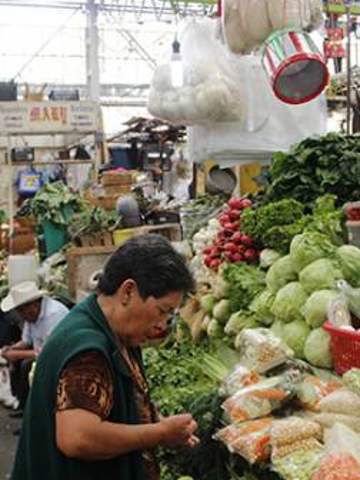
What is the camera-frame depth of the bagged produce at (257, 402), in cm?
306.2
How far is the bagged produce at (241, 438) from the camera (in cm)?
293.4
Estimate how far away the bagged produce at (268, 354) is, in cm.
335.4
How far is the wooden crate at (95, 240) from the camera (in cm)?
647.7
